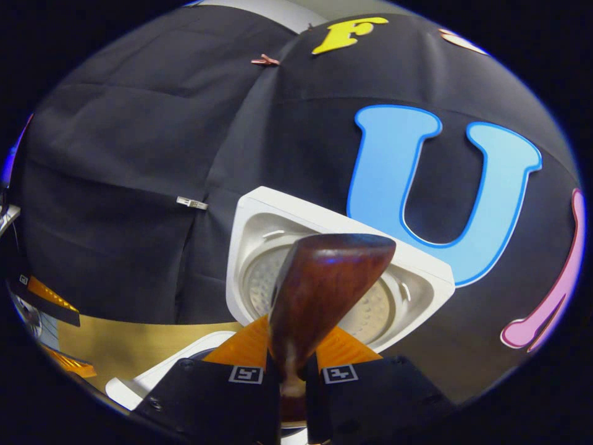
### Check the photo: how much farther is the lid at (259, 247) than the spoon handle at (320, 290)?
About 11.3 cm

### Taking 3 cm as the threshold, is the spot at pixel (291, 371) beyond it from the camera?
Yes

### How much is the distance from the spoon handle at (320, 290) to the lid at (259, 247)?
About 12.1 cm

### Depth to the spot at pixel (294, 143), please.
About 45.5 cm

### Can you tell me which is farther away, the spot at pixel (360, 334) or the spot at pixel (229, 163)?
The spot at pixel (229, 163)

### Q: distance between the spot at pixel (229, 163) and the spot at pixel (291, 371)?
About 64.8 cm

